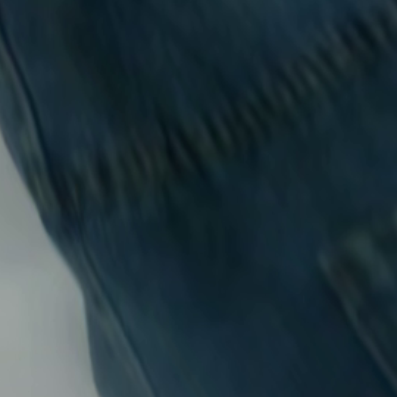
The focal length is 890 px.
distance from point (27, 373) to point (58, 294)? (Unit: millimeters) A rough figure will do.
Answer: approx. 27 mm
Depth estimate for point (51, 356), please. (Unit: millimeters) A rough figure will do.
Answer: approx. 280 mm
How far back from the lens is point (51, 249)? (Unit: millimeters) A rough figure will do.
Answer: approx. 277 mm
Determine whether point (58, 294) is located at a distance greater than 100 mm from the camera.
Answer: yes
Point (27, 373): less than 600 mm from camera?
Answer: yes
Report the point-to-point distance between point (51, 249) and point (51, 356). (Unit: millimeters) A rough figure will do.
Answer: approx. 34 mm
